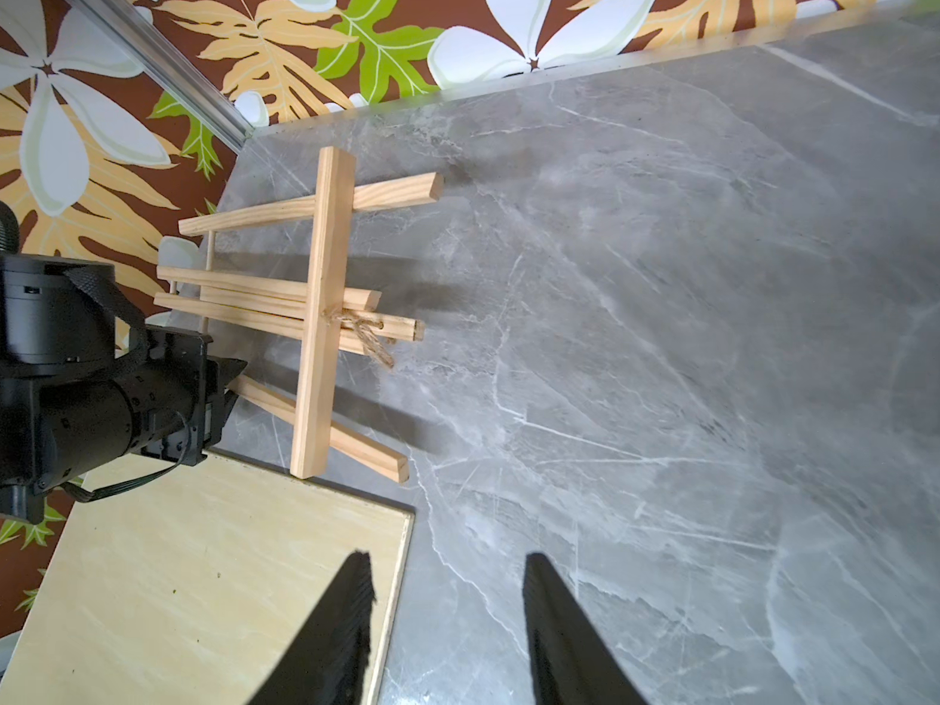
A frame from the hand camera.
- Along the approach vector, what's the offset from the TCP to the plywood board seen at 192,569 in inches?
- 7.0 inches
- Lateral offset direction of the plywood board seen at 192,569 relative to the TCP: left or right?
- left
